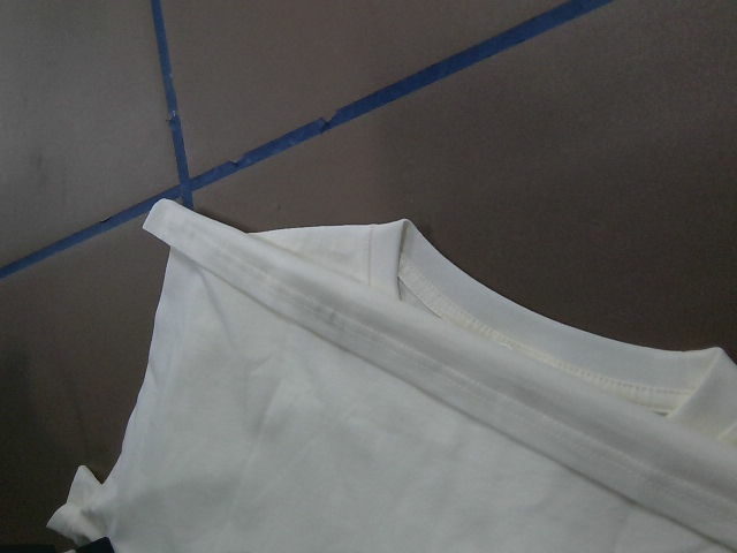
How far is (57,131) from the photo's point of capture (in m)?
0.474

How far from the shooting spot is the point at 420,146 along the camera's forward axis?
1.011 ft

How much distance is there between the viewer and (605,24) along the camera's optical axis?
10.47 inches

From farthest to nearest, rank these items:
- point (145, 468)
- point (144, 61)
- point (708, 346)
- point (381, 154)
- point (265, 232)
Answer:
point (144, 61)
point (145, 468)
point (265, 232)
point (381, 154)
point (708, 346)

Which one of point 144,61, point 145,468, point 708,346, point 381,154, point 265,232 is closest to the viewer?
point 708,346

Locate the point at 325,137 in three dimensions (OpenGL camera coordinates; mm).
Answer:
(-28, 87, -338)

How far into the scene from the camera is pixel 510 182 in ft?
0.928

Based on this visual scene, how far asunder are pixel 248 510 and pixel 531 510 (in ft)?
0.607

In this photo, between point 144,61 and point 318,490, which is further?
point 144,61

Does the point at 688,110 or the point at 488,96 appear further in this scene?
the point at 488,96

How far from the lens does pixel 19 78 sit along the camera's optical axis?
0.509 meters

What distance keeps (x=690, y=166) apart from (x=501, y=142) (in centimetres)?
9.0

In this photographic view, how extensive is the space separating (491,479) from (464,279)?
106mm

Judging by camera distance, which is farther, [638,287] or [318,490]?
[318,490]

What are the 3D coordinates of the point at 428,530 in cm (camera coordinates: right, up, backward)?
(3.2, -14.0, -29.2)

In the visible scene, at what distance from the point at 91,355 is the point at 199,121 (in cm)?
21.0

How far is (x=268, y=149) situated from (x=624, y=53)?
21.8 cm

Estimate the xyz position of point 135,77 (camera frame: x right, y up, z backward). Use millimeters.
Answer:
(-190, 159, -430)

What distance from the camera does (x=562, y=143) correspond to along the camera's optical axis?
273mm

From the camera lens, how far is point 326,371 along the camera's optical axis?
0.328 meters

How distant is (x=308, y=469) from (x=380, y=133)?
0.211 meters

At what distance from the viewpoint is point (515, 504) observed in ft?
0.892

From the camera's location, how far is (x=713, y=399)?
0.769 ft
